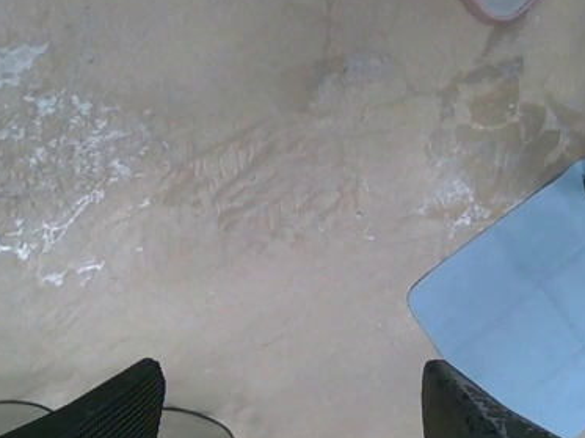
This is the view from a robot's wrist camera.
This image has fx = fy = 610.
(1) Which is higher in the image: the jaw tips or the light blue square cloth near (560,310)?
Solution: the light blue square cloth near (560,310)
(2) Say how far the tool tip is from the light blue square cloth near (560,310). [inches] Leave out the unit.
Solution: 9.3
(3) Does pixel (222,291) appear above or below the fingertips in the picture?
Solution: above
